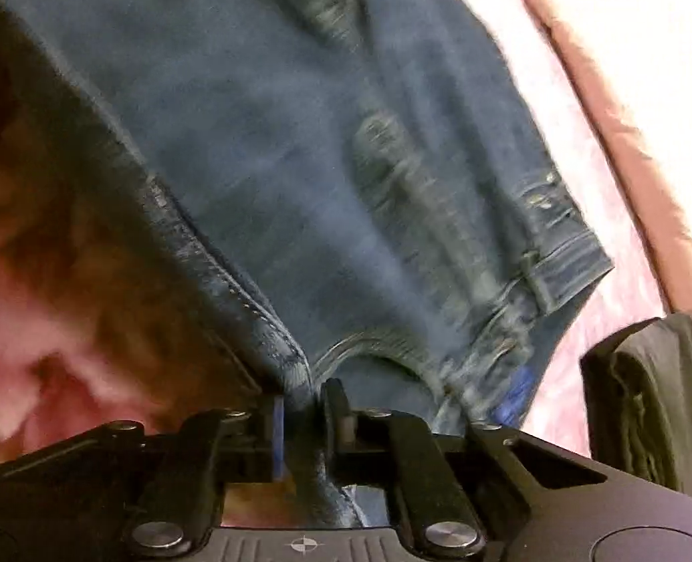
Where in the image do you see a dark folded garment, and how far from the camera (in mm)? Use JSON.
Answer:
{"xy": [646, 397], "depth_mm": 393}

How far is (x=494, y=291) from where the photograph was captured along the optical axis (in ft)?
1.055

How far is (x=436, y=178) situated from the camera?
306 mm

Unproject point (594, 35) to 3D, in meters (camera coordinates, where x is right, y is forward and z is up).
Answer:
(0.353, 0.573, 0.333)

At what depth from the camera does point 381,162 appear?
27.5 cm

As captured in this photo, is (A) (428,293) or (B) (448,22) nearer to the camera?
(A) (428,293)

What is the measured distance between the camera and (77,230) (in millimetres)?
163

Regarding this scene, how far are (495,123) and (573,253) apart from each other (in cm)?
12.8

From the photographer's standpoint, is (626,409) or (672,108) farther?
(672,108)

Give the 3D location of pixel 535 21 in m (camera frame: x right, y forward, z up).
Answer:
(0.263, 0.573, 0.343)

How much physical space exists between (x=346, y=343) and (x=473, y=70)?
26.7 centimetres

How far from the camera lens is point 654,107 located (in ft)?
1.954

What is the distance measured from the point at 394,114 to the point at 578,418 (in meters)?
0.303

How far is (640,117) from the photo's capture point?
23.02 inches

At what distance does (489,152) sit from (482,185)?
0.034m

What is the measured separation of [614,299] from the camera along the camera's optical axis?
0.509 m

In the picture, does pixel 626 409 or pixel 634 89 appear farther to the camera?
pixel 634 89

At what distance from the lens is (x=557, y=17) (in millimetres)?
571

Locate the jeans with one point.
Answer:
(272, 109)
